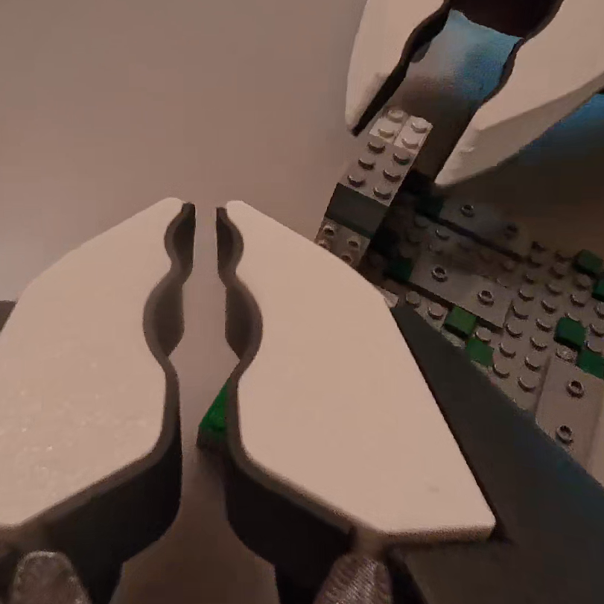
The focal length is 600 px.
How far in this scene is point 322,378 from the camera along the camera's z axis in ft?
0.277

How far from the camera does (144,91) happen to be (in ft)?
0.759

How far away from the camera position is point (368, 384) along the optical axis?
0.279 ft

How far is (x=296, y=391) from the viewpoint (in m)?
0.082

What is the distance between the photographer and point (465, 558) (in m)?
0.068

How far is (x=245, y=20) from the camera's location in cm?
26.6

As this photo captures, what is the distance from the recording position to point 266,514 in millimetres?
73

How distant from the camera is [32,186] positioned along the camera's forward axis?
198mm

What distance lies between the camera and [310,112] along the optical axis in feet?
0.804
